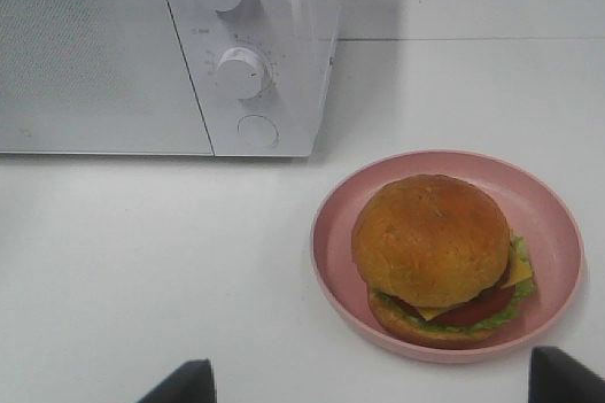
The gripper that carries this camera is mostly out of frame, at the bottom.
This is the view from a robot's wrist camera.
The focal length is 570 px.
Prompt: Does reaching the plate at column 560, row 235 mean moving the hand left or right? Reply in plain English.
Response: Measured against the claw, the plate at column 560, row 235 lies right.

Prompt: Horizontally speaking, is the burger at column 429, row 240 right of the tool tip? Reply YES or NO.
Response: YES.

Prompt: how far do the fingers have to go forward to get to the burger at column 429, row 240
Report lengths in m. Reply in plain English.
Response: Looking down the gripper's axis, the fingertips are behind the burger at column 429, row 240 by 0.227 m.

